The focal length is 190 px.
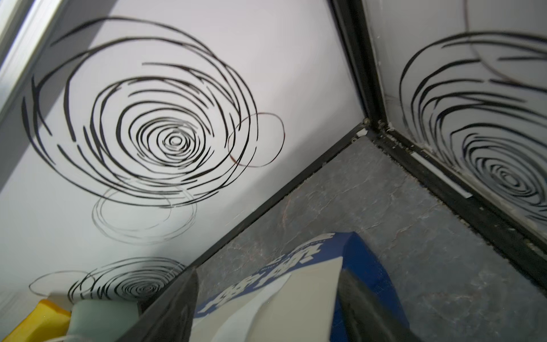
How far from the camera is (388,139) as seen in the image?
388 mm

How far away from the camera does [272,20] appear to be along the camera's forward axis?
0.854 feet

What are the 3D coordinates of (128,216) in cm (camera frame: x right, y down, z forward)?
(-29.1, 9.0, 39.8)

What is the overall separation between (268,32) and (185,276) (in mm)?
292

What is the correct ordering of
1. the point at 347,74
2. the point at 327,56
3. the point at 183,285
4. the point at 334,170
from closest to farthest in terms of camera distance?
1. the point at 183,285
2. the point at 327,56
3. the point at 347,74
4. the point at 334,170

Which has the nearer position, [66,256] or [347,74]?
[347,74]

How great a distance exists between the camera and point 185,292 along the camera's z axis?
81 mm

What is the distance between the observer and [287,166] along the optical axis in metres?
0.442

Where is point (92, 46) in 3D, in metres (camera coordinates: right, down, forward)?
(-0.203, -0.133, 0.220)

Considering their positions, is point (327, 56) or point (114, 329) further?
point (114, 329)

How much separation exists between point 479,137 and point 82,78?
48.8 cm

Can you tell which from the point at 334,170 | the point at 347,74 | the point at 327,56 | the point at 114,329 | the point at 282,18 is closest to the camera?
the point at 282,18

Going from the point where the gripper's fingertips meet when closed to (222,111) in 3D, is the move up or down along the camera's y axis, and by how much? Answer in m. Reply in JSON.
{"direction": "up", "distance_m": 0.143}

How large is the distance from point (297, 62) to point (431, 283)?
0.343m

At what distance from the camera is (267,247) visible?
0.408m

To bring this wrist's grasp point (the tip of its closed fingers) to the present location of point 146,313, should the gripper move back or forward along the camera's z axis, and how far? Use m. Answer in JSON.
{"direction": "back", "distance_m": 0.029}

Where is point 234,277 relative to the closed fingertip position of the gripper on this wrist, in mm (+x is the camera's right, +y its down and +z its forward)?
(-77, 174, 333)

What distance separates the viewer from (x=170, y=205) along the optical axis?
416 millimetres

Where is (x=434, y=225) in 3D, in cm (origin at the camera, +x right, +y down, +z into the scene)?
(23.1, 7.2, 26.4)

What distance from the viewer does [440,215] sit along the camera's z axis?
0.266 metres

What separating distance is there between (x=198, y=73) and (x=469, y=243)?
1.356 ft

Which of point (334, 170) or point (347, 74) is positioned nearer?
point (347, 74)

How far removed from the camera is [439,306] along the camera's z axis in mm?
232

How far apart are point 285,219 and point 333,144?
7.64 inches

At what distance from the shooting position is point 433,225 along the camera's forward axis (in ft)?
0.869

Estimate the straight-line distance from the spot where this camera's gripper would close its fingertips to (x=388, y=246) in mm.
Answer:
268

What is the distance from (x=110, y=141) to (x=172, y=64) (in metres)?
0.152
